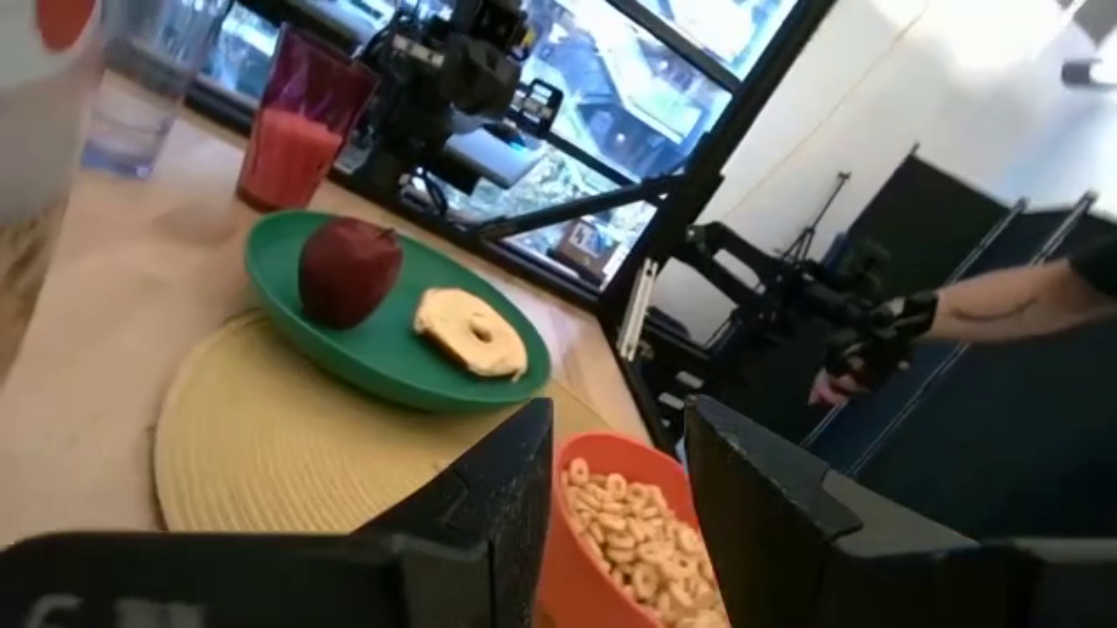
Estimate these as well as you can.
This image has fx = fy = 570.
> If a printed copy of the photo were rotated by 180 degrees once, where would the cup be, left or right?
right
> Facing the lens head-on, would the cup be off to your right or left?
right
